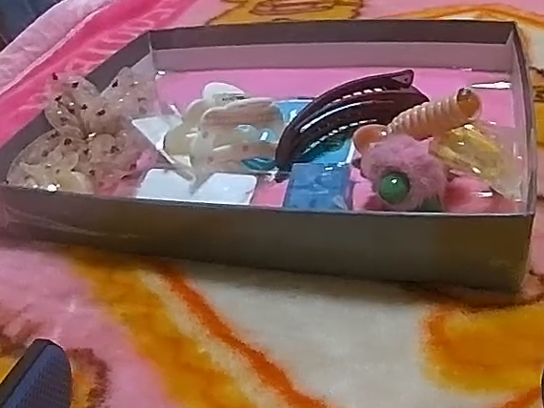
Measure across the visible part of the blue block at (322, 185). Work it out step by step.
Physical span ≈ 2.9 cm
Endpoints: (288, 184), (351, 187)
Span in pixels = √((351 − 288)² + (187 − 184)²) = 63 px
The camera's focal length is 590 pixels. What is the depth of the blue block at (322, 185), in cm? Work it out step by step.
Depth = focal length × physical span / span in pixels = 590 × 2.9 / 63 = 27.2 cm
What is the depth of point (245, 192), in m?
0.289
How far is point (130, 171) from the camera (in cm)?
31.7
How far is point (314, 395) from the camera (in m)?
0.206
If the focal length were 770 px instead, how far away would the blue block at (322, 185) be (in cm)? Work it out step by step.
Depth = focal length × physical span / span in pixels = 770 × 2.9 / 63 = 35.4 cm
